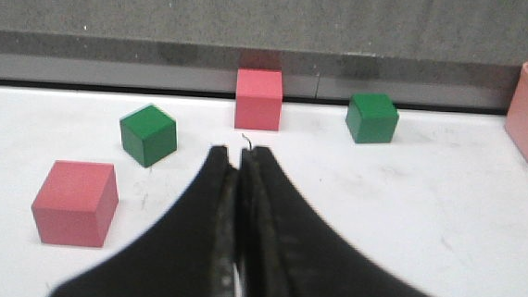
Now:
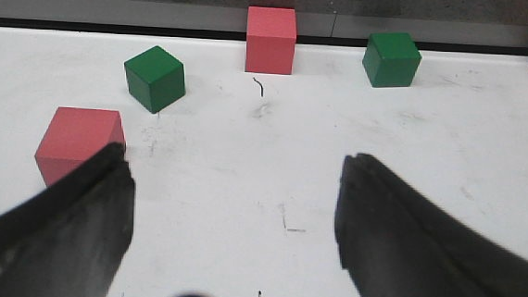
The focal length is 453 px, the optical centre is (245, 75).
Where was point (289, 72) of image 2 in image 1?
[276, 129]
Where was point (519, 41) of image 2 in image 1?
[489, 102]
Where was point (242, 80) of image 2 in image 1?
[231, 136]
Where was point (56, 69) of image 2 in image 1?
[52, 128]
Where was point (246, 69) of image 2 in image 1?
[236, 126]
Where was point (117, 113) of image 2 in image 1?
[111, 166]
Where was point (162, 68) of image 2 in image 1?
[156, 125]
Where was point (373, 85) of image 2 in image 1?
[356, 142]
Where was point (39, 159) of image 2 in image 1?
[35, 210]
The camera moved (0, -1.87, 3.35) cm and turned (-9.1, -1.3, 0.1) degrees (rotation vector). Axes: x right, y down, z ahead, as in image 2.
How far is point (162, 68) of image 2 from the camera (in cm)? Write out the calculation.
In image 1: (156, 125)
Lens distortion: small
Without the rotation = (156, 125) rotated by (9.1, 1.3, -0.1) degrees = (167, 53)
Shift in y = 53 − 68 = -15 px
Pixels from centre = 53 − 75 = -22 px
Depth = (focal length × move down − pixels from centre × move ahead) ÷ shift = (453 × (-1.87) − (-22) × 3.35) ÷ (-15) = (-847.11 − (-73.7)) ÷ (-15) = -773.41 ÷ (-15) = 51.6 cm
